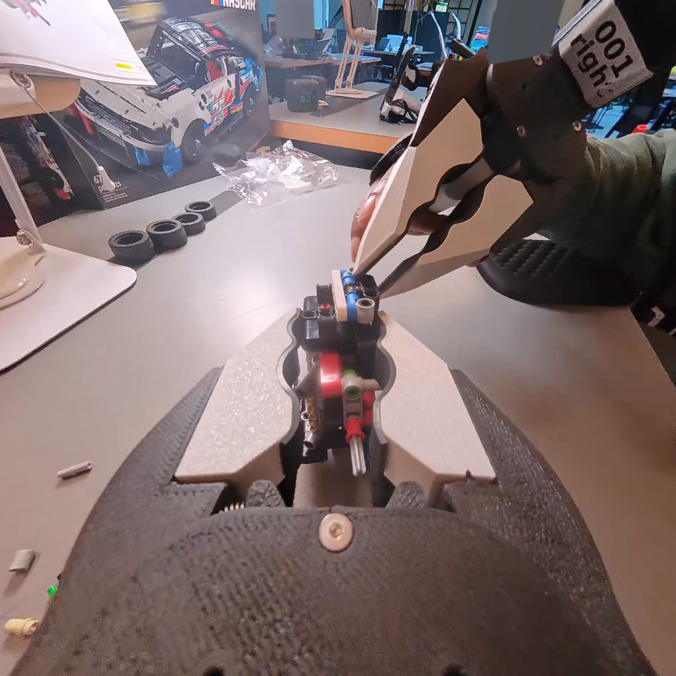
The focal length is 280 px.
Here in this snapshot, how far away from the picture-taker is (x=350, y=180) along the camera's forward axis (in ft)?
1.922

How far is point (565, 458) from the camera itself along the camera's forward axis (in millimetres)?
206

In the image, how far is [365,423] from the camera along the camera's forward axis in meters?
0.128

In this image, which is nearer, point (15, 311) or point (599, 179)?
point (599, 179)

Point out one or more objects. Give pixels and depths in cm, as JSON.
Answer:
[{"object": "lego box", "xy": [164, 110], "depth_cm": 44.4}, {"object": "plastic bag", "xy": [277, 175], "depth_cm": 53.0}]

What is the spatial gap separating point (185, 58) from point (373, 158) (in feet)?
1.230

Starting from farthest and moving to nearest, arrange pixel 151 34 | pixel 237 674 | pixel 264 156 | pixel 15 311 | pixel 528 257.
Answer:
pixel 264 156
pixel 151 34
pixel 528 257
pixel 15 311
pixel 237 674

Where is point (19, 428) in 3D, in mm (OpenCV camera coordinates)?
(-225, 64, 200)

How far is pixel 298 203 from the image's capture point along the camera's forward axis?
49.5 centimetres

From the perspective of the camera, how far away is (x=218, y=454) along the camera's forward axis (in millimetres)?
67

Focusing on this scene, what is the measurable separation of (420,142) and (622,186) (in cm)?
24.9

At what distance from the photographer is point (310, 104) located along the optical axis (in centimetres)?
73.3

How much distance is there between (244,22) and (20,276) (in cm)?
53.8

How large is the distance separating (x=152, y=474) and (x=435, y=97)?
18.4cm

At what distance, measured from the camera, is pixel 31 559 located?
0.150 meters

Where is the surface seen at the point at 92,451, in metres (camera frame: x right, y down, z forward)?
(-0.166, 0.077, 0.191)

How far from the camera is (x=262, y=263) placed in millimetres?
360

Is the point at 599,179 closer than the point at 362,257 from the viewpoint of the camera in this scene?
No
